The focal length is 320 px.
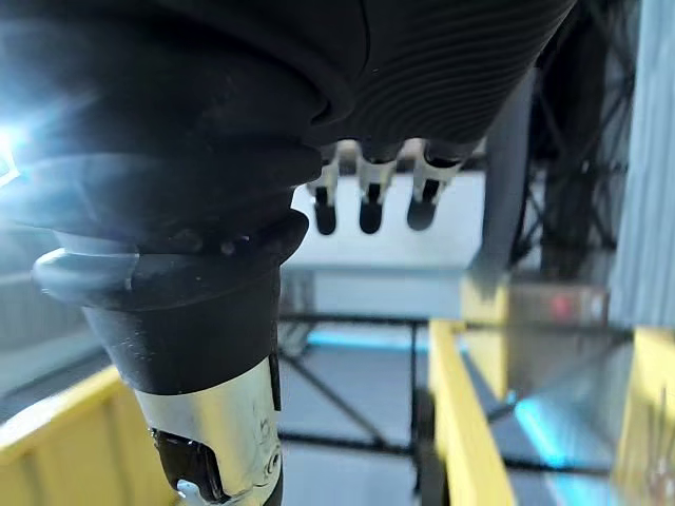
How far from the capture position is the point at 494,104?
3.01 inches

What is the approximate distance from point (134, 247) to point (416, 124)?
0.068 meters

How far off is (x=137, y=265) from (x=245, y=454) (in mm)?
58

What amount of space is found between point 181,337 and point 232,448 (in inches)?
1.38

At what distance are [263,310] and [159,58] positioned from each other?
4.9 centimetres

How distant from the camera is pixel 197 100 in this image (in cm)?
4.4

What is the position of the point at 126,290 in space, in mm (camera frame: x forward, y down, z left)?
(52, 4, 33)

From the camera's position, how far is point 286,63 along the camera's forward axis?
50 millimetres

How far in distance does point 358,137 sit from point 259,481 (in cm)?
9.6

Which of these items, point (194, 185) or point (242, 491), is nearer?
point (194, 185)

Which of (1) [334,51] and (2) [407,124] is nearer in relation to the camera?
(1) [334,51]

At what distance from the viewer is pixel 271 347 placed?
0.079 meters

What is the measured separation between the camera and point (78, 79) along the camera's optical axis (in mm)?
39

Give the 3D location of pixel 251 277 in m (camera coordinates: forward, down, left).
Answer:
(0.062, 0.002, 0.015)

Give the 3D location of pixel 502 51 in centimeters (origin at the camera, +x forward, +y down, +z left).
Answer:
(6.0, -4.1, -3.3)

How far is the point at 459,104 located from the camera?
0.243 ft

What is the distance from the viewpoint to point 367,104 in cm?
7.1

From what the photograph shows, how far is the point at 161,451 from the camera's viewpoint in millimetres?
80

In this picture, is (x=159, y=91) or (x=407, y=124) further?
(x=407, y=124)

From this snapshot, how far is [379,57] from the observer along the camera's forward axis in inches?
2.36
